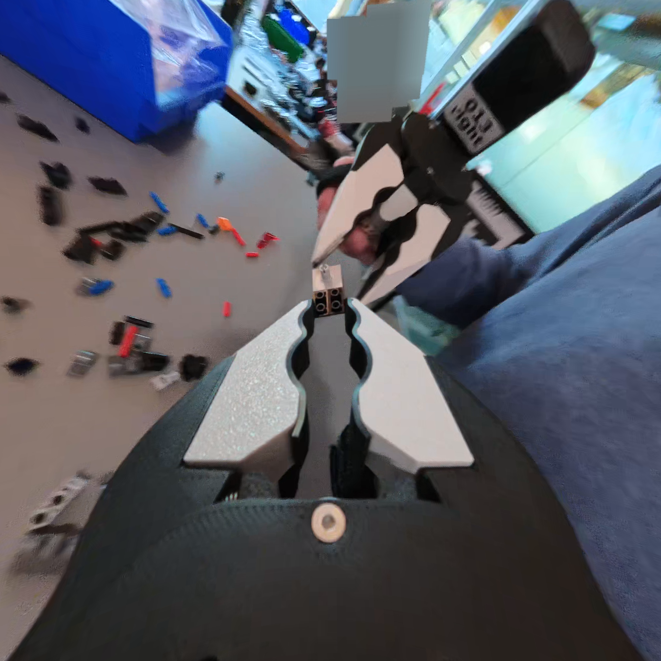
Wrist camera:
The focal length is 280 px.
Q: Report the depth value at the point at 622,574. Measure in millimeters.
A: around 133 mm
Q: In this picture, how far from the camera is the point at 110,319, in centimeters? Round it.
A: around 19 cm
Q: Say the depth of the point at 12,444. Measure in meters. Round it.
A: around 0.14 m
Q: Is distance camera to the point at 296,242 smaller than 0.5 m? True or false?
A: true
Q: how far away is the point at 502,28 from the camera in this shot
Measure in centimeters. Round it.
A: around 357 cm
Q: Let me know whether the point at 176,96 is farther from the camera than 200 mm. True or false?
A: true
